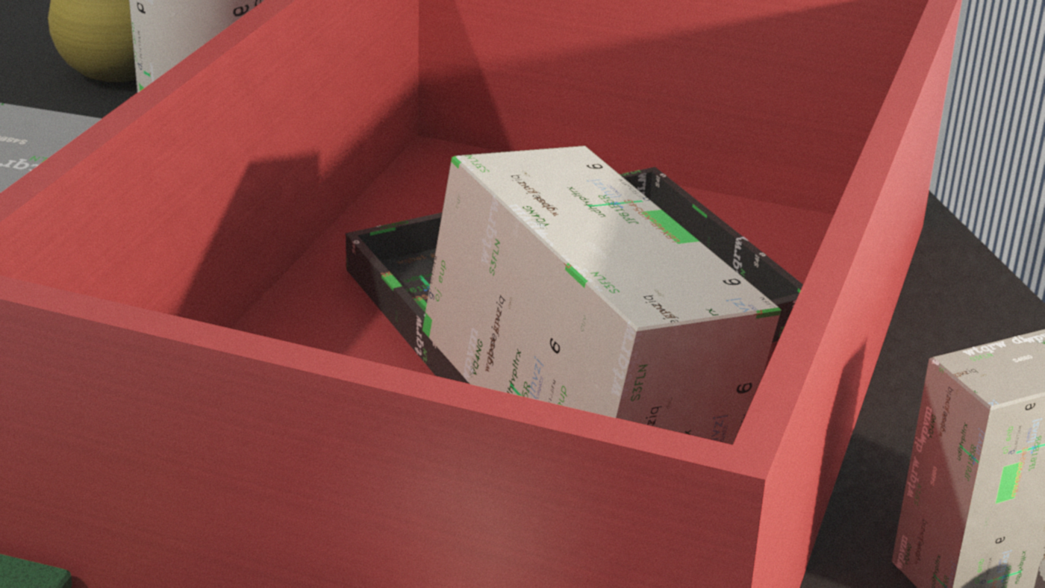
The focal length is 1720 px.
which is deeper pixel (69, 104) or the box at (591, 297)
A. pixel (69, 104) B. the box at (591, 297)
A

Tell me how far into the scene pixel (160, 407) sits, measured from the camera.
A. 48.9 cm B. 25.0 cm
A

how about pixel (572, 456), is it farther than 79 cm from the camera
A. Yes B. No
B

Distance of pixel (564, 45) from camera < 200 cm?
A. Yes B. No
A

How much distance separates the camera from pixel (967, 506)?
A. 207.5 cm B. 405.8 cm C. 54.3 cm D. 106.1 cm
C

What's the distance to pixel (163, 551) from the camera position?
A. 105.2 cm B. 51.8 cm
B

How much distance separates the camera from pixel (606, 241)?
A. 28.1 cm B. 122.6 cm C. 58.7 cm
C

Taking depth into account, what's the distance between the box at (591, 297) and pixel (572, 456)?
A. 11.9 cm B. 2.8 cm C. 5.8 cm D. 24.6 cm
A

